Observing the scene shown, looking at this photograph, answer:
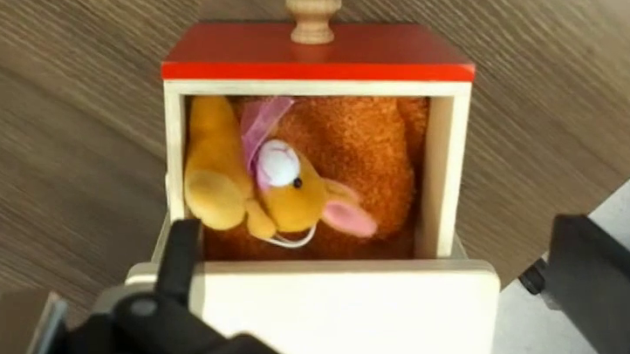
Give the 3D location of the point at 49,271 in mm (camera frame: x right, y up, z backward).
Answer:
(-162, -58, -380)

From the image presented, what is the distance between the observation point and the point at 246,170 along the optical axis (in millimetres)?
252

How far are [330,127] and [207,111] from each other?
0.169 feet

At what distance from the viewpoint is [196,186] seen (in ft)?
0.774

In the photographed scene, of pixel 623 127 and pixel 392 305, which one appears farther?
pixel 623 127

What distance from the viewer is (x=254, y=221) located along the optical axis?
259 mm

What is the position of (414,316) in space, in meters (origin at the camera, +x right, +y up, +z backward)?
(0.039, -0.056, -0.259)

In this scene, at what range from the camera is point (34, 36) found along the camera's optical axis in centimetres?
31.7

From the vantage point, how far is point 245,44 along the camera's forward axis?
0.266 m

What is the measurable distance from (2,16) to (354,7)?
0.177 m

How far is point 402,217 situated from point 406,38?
7.8 cm

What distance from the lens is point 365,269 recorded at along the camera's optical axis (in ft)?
0.834

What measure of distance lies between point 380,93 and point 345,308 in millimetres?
86

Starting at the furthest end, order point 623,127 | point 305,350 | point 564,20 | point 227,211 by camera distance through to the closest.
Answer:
point 623,127, point 564,20, point 305,350, point 227,211

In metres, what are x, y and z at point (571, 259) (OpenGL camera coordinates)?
(0.059, -0.019, -0.153)

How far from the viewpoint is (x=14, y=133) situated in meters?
0.341

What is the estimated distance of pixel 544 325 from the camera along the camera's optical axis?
1.312 meters

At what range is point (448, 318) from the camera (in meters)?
0.259

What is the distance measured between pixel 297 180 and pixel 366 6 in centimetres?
10.6

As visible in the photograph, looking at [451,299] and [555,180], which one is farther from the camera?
[555,180]

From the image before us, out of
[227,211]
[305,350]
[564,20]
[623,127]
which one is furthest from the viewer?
[623,127]

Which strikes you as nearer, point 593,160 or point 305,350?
point 305,350
